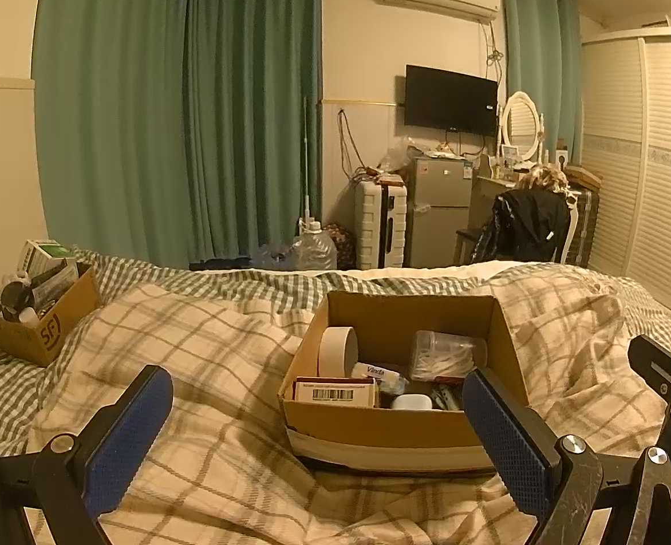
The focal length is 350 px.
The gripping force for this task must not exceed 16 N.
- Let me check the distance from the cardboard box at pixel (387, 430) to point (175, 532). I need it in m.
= 0.18
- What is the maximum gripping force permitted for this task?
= 16 N
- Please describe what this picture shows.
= The picture shows a bedroom viewed from above a bed with checked bedding, on which open boxes of assorted items rest between two gripper jaws, with furniture and a wall-mounted screen in the background.
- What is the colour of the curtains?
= Teal green
